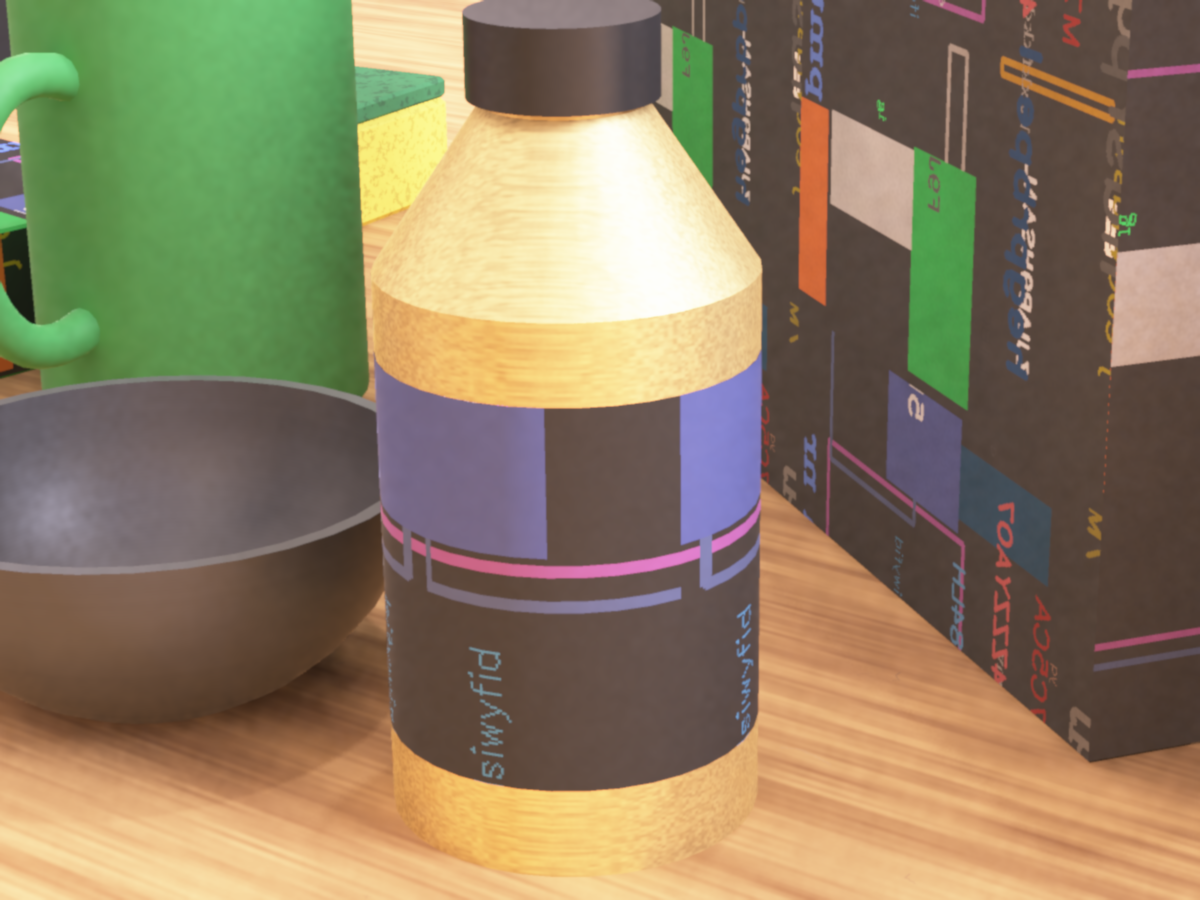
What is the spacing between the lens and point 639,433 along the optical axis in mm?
383

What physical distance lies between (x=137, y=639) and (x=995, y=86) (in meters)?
0.171

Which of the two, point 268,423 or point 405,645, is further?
point 268,423

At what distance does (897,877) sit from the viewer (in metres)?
0.405

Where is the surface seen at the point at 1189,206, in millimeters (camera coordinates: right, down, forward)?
(93, -39, 410)

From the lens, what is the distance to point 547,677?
39.5 cm

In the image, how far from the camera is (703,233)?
0.388 metres

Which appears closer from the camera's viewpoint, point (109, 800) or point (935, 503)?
point (109, 800)

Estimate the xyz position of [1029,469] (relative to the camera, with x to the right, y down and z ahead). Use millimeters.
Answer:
(74, 3, 447)

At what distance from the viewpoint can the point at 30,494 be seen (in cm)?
50.2

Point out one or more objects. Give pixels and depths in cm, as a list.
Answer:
- bottle [569, 465]: 38.3 cm

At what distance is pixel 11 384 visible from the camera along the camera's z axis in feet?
2.096

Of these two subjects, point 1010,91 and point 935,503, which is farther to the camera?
point 935,503

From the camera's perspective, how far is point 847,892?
401mm

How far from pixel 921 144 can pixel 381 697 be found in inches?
5.51

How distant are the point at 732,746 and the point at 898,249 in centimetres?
11.7

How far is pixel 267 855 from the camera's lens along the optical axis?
0.414 m

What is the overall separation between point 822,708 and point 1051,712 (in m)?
0.040
